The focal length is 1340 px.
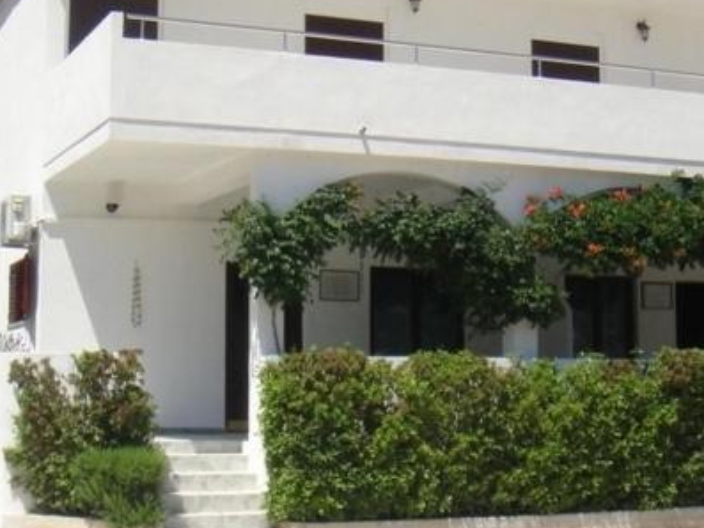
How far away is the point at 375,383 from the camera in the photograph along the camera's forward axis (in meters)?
12.8

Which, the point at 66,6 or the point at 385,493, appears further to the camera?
the point at 66,6

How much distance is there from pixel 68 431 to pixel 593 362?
5.45m

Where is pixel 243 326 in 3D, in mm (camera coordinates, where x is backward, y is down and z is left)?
(-17197, 813, 1392)

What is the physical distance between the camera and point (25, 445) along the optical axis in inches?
486

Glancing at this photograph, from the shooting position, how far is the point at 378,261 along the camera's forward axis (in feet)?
55.7

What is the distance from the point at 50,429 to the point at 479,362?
424 centimetres

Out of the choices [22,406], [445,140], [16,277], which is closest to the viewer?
[22,406]

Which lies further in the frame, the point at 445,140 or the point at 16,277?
the point at 16,277

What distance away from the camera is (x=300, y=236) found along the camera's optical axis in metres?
13.4

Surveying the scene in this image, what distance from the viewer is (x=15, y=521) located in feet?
40.5

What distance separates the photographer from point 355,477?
12474mm

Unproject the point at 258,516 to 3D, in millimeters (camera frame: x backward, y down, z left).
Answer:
(-12625, 2406, 895)

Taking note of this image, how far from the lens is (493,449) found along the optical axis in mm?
13167

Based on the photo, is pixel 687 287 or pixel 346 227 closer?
pixel 346 227

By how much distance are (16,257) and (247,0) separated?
4.48 meters

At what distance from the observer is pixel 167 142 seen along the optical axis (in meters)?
13.5

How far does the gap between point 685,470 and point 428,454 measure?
10.3 ft

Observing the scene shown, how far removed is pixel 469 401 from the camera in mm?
13171

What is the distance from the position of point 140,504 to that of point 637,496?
5.32m

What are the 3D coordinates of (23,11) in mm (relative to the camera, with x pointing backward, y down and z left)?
(-17374, -3232, 4206)

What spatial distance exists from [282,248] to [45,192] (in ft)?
13.6

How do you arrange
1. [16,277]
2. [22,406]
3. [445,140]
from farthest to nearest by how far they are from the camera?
[16,277] → [445,140] → [22,406]
